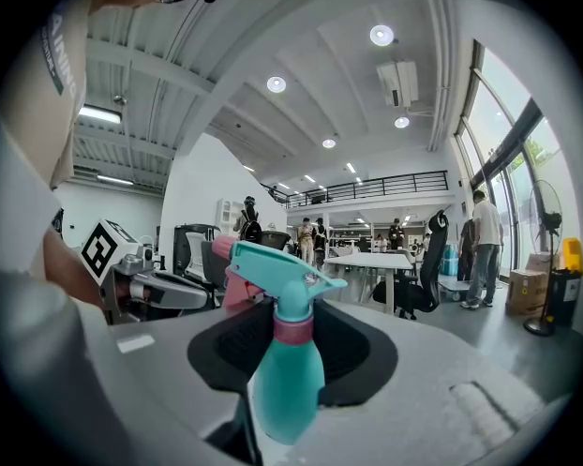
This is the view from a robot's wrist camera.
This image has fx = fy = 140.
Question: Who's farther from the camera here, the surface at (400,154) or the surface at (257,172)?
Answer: the surface at (257,172)

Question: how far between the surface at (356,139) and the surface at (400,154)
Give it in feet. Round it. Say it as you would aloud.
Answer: seven feet

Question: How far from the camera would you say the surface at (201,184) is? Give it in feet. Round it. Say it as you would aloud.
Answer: ten feet

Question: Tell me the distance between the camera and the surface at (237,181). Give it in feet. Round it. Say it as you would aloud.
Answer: thirteen feet

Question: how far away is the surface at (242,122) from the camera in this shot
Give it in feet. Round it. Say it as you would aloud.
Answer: sixteen feet

